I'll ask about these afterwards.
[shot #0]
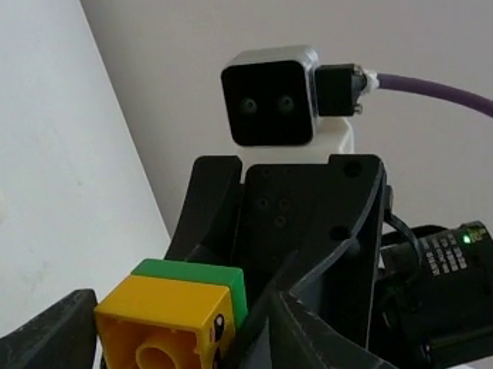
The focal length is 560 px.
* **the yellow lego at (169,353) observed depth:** 136mm
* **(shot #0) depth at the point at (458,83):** 689mm
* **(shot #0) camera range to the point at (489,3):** 679mm
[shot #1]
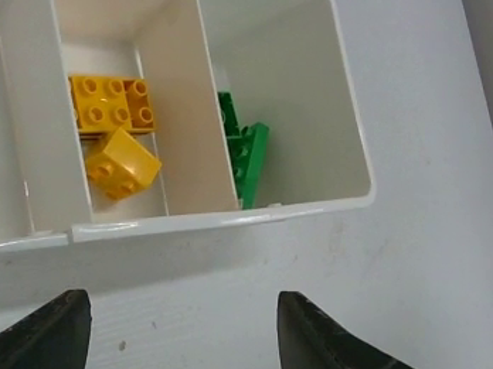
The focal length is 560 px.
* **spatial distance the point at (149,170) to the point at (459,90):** 489mm
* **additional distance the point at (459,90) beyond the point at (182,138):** 349mm
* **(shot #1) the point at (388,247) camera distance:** 495mm
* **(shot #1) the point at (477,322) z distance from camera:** 573mm
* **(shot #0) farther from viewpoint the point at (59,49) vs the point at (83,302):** the point at (59,49)
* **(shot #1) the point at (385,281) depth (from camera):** 482mm
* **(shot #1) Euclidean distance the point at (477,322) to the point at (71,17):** 488mm
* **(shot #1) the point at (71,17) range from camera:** 306mm
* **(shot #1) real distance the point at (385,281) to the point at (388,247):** 32mm
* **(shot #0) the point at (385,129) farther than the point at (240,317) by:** 555mm
